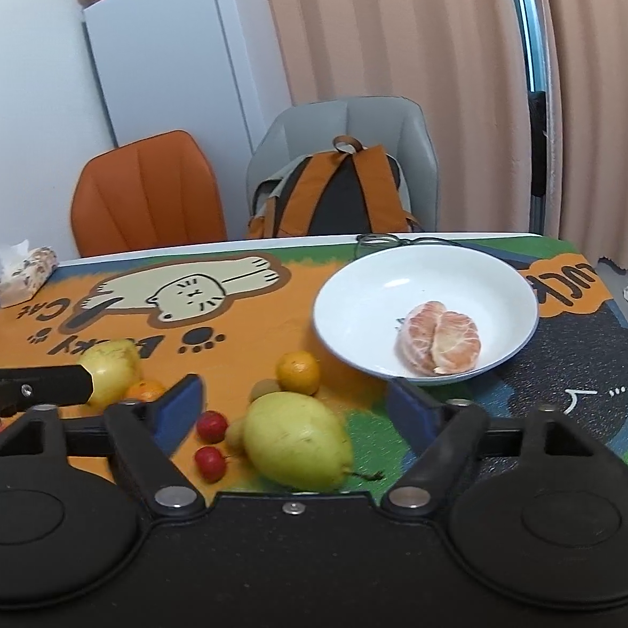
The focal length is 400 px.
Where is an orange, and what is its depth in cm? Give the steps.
Location: (298, 373)
Edges: (276, 372), (319, 372)
Size in pixels = 319 - 276 = 43 px
Actual size: about 3.5 cm
Depth = focal length * actual size / size in pixels = 400 * 3.5 / 43 = 32.6 cm
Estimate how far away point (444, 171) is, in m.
1.469
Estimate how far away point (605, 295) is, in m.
0.336
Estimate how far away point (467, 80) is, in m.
1.262
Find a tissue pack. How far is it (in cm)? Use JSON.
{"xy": [29, 270], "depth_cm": 63.0}
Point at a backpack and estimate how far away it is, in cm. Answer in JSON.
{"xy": [351, 188], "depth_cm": 78.9}
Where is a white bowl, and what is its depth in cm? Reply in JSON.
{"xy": [360, 308], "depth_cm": 39.1}
